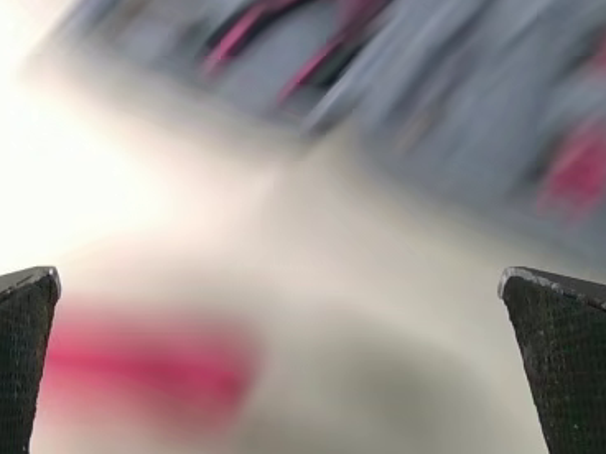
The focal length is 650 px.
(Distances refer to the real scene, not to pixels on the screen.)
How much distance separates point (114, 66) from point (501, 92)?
0.501 feet

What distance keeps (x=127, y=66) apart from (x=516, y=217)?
0.156 metres

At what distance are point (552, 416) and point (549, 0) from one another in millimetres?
253

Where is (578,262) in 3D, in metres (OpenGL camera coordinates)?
(0.085, -0.011, -0.214)

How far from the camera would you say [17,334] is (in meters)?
0.081

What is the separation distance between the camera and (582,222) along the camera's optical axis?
217mm

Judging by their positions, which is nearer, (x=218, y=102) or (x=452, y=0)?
(x=218, y=102)

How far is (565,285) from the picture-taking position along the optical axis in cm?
9.3

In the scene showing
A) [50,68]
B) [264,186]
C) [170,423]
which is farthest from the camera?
[50,68]

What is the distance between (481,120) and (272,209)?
0.088 metres

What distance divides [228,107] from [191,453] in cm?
13.4

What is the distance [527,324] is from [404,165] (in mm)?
130

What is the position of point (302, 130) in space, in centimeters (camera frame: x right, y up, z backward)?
(-0.1, 3.6, -24.6)

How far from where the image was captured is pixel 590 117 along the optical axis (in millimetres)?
250

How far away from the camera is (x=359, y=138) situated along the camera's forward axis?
0.760 ft

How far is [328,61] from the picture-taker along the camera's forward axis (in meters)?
0.263

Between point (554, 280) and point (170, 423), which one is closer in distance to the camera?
point (554, 280)

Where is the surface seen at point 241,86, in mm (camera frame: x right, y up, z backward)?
(-24, 54, -250)

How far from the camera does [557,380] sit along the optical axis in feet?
0.302

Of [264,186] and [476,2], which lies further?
[476,2]

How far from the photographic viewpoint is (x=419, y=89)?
0.258m

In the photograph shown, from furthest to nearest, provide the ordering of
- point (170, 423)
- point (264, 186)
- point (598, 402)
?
point (264, 186) → point (170, 423) → point (598, 402)

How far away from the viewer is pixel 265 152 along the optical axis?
0.243m
